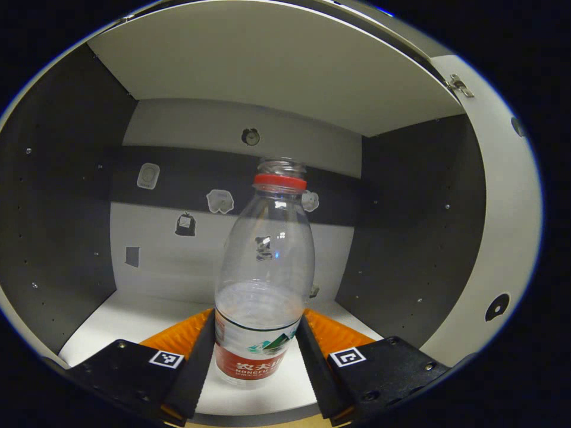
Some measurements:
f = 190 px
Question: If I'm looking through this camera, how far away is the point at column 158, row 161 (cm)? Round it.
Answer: Approximately 25 centimeters.

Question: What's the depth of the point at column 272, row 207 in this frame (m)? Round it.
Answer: It's roughly 0.09 meters from the lens.

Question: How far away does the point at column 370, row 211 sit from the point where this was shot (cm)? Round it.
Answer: It's 35 centimeters away.

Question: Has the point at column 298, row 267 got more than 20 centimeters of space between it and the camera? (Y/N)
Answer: N

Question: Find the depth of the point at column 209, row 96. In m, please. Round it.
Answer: Somewhere near 0.26 meters.

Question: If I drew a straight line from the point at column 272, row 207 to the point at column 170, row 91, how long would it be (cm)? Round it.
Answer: It's about 33 centimeters.

